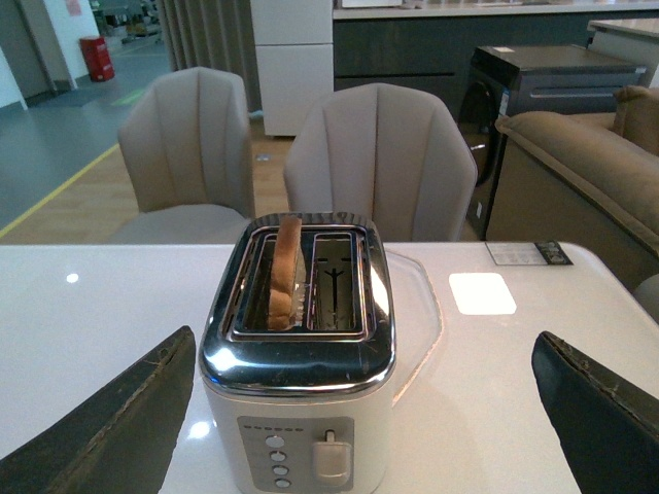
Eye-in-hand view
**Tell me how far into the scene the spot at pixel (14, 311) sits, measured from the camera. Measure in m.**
0.635 meters

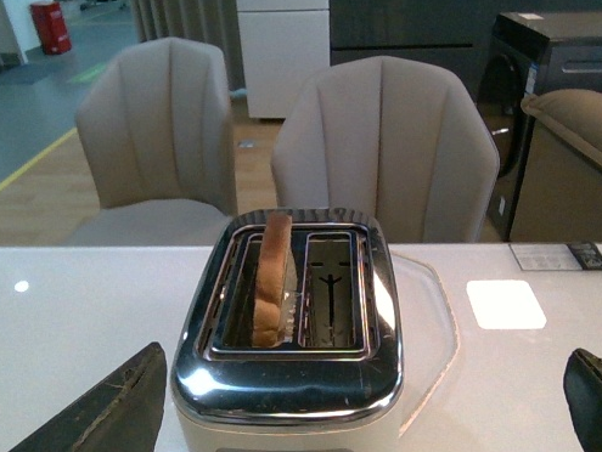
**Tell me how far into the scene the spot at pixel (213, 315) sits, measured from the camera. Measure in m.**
0.355 meters

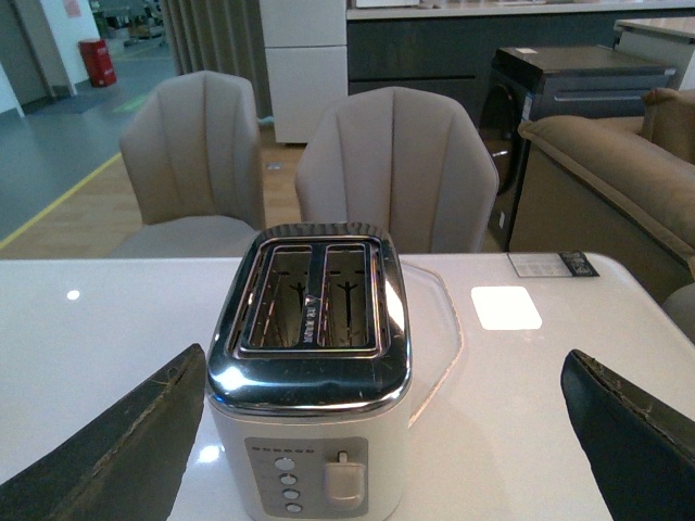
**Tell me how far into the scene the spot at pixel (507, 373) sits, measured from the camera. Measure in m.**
0.544 meters

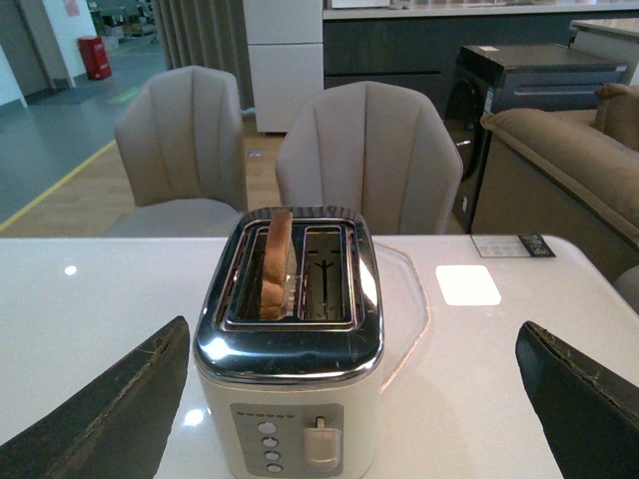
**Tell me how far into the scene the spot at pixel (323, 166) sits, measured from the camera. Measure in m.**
1.128 meters

